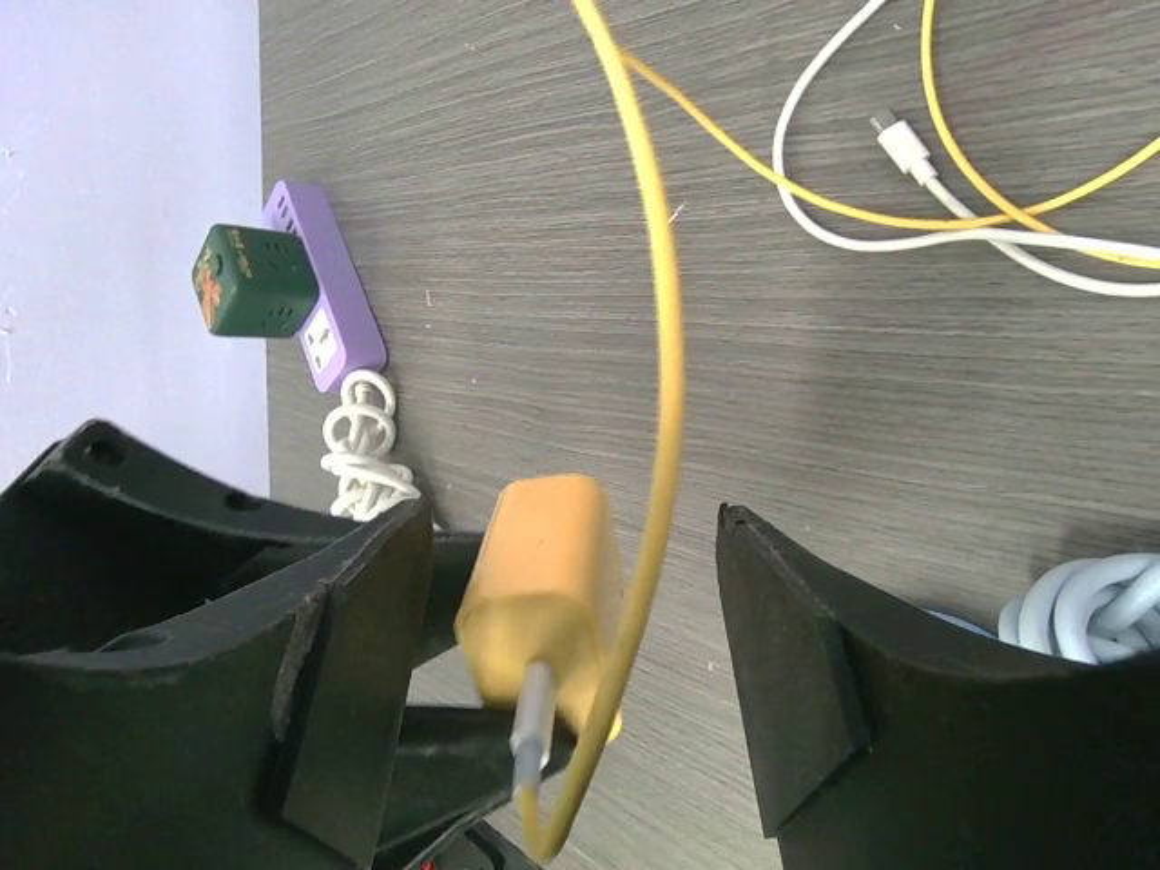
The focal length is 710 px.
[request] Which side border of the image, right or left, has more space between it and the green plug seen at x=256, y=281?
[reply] right
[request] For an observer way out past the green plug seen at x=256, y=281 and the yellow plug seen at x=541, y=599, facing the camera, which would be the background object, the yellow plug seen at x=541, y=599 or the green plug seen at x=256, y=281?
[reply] the yellow plug
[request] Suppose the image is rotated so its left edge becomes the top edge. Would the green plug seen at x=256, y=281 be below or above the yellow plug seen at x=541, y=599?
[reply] above
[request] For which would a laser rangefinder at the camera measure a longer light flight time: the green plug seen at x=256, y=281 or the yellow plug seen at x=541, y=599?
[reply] the green plug
